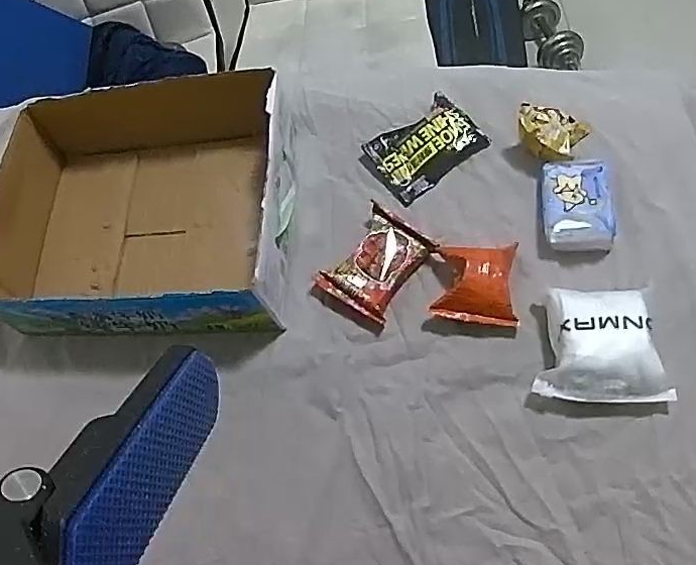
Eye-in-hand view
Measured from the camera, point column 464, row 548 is 51 centimetres away.
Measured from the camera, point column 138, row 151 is 75 centimetres away.
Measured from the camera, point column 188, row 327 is 62 centimetres away.
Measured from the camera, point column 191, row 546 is 55 centimetres away.
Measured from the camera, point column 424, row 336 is 60 centimetres away.
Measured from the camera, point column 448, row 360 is 59 centimetres away.
